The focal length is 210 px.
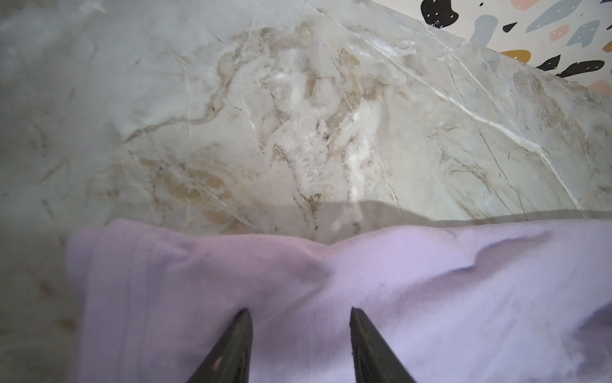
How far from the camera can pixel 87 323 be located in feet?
0.27

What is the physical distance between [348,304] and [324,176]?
0.07 metres

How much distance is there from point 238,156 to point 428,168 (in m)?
0.15

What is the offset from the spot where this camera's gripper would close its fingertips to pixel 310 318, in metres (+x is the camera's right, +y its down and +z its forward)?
(0.005, 0.006, 0.017)

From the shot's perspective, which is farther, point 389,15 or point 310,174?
point 389,15

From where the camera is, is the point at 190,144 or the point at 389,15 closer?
the point at 190,144

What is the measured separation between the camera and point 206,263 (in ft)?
0.32

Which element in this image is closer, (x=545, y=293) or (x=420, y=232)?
(x=420, y=232)

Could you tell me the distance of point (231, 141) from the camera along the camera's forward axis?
0.431 feet

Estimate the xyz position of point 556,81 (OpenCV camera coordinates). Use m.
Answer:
(0.324, -0.143, 0.274)

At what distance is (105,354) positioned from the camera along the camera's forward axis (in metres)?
0.08

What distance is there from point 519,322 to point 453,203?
8.7 cm

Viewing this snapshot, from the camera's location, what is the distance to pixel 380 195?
155 millimetres

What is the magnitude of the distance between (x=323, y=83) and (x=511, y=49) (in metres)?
0.29

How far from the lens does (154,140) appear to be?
0.12 metres

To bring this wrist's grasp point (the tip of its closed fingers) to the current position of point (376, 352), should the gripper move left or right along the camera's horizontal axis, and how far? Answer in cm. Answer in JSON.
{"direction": "right", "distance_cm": 2.4}

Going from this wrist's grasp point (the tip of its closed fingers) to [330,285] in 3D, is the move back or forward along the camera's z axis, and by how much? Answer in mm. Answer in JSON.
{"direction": "forward", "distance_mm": 22}

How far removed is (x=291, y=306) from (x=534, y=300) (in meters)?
0.19

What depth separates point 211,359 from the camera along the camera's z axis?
68mm

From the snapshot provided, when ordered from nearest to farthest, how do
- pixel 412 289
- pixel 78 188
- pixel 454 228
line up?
1. pixel 78 188
2. pixel 412 289
3. pixel 454 228

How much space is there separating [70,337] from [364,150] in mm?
184

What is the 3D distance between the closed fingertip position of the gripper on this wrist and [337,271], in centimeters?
3.4

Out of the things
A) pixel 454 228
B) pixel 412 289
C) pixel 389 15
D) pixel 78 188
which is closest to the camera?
pixel 78 188

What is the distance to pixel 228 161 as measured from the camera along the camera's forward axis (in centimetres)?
12.8

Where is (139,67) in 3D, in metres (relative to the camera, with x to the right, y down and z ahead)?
(-0.095, -0.073, 0.125)

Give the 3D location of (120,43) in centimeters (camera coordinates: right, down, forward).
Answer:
(-10.6, -8.6, 12.5)

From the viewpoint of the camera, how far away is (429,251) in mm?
139
